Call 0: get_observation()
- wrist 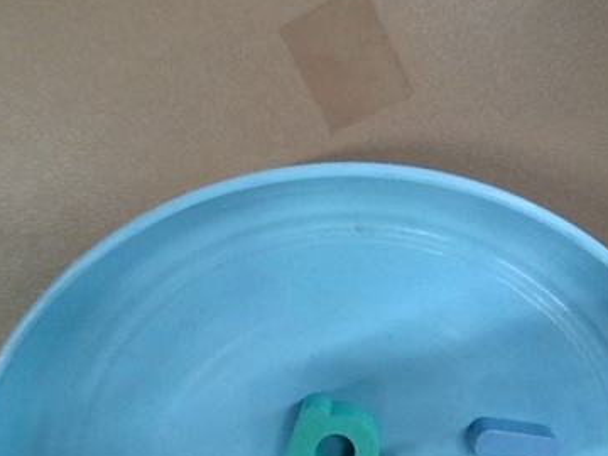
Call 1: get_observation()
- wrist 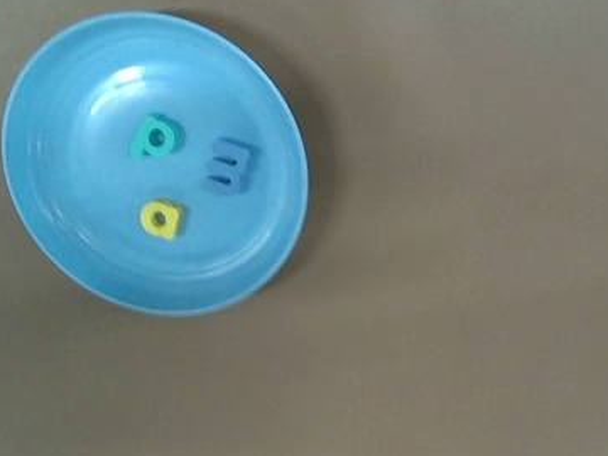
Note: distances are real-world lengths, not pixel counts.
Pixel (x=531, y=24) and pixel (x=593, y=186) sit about 11.3 cm from each other.
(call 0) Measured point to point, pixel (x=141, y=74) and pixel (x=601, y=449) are 15.7 cm apart.
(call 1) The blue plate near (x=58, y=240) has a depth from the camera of 46.4 cm.
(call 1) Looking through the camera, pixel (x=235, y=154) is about 43.4 cm away.
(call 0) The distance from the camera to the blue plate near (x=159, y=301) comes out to 17.2 cm.
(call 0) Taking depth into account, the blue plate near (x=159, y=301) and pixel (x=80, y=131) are 4.8 cm apart.
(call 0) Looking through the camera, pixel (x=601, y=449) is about 16.9 cm away.
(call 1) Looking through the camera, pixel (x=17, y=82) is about 42.0 cm away.
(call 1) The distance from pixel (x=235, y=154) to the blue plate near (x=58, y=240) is 13.9 cm.
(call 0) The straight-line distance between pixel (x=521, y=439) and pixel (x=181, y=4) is 14.3 cm.
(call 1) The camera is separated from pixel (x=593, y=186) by 41.6 cm.
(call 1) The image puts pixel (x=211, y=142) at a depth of 43.9 cm.
